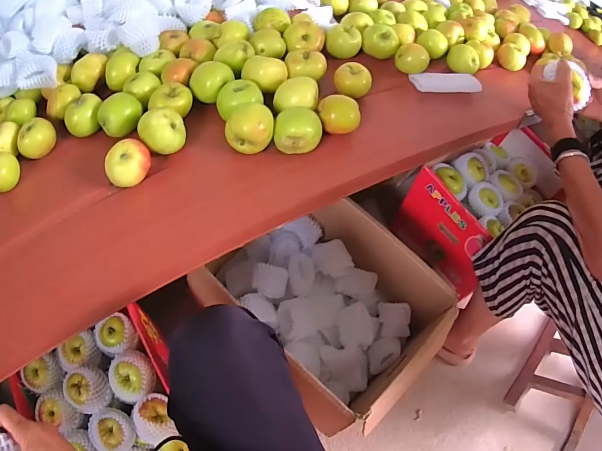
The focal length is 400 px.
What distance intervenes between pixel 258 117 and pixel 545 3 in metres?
1.336

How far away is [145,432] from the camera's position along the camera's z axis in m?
0.505

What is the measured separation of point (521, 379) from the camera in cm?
78.7

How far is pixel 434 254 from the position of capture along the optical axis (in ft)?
2.994

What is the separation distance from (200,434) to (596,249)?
1.802 feet

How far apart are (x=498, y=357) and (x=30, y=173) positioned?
1.025 meters

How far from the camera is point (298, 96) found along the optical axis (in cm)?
53.9

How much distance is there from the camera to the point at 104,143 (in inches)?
21.12

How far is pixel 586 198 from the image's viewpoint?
1.470 feet

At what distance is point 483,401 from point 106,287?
2.642ft

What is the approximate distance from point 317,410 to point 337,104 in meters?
0.456

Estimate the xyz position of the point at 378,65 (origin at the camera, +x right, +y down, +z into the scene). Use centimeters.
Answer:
(13.6, -29.7, 67.0)

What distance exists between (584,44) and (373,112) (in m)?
1.130

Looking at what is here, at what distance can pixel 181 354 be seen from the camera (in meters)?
0.349

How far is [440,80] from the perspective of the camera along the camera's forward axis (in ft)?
2.104

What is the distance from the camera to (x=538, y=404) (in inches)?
30.33

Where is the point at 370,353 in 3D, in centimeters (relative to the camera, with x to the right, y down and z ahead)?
(13.8, 25.4, 74.7)

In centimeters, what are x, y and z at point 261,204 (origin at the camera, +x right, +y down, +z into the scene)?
(-5.1, -2.7, 50.6)
